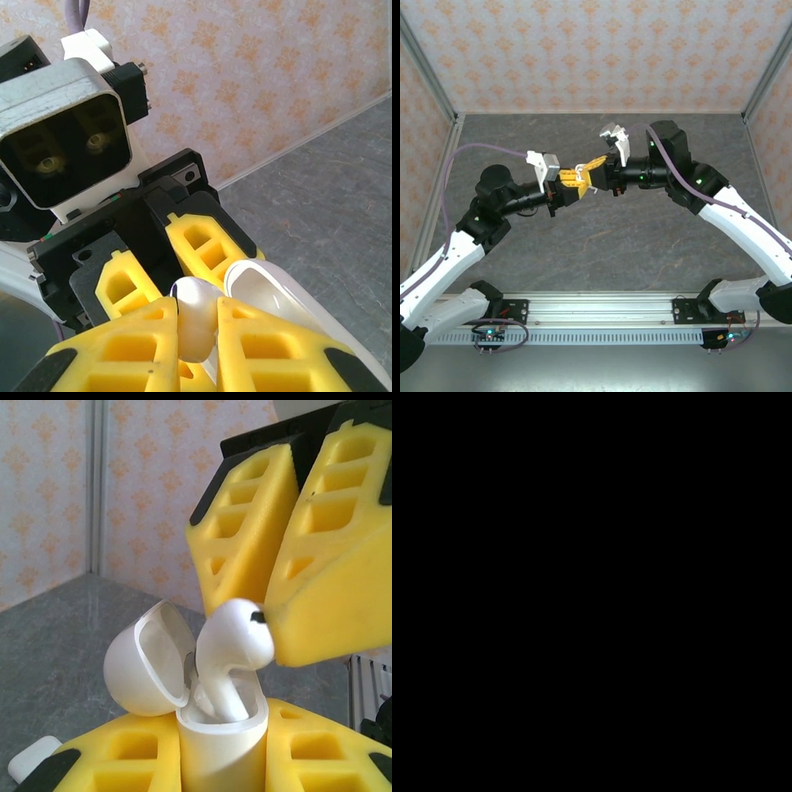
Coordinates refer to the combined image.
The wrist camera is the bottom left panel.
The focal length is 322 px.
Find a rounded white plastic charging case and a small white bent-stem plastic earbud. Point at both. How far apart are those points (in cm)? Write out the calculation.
Rounded white plastic charging case: pixel (221, 743), depth ≈ 6.5 cm
Small white bent-stem plastic earbud: pixel (235, 645), depth ≈ 6.0 cm
Gap in the image plane ≈ 2.1 cm
Depth gap = 6.5 - 6.0 = 0.5 cm
Total distance = √(gap in the image plane² + depth gap²) = √(2.1² + 0.5²) = 2.2 cm
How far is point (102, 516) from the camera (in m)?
0.85
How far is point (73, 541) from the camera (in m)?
0.83
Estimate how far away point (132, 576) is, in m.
0.90
